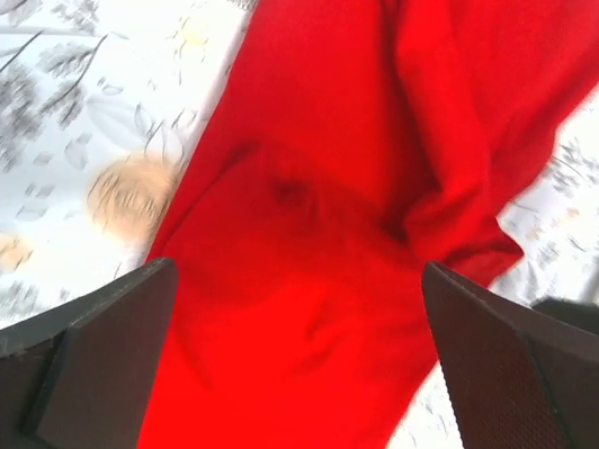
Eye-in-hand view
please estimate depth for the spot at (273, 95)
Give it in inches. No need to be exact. Somewhere near 7 in.
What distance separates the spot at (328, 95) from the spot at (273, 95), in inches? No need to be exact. My estimate is 1 in.
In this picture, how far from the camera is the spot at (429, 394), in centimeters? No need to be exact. 33 cm or so.
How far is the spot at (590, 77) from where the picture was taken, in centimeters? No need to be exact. 25 cm or so.
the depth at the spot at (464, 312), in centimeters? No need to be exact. About 11 cm from the camera.
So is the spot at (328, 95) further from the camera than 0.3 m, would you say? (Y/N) N.
